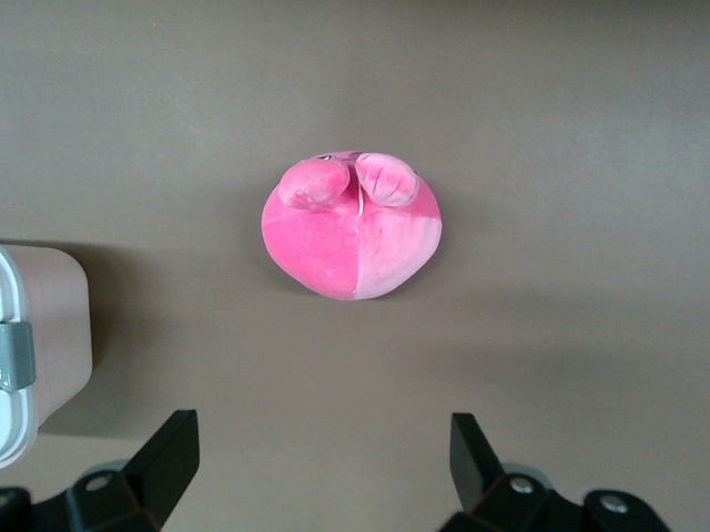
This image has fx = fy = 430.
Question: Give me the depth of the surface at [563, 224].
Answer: Somewhere near 51.1 centimetres.

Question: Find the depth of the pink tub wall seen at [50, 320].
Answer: Estimated at 45.4 centimetres.

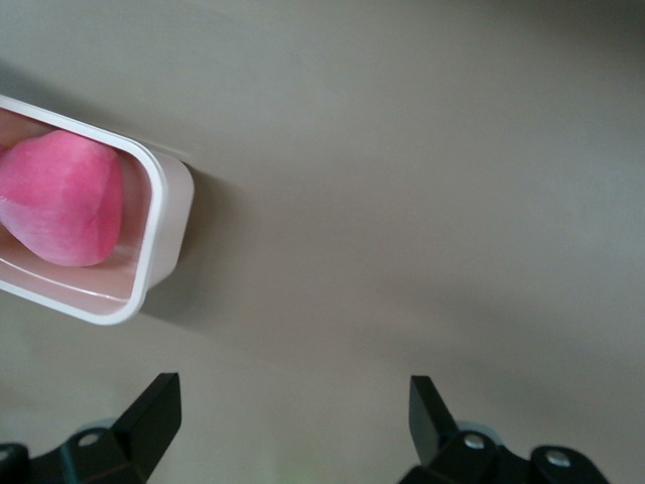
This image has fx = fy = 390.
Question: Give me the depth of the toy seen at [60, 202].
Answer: Somewhere near 47.7 centimetres.

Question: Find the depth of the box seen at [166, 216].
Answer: Estimated at 48.5 centimetres.

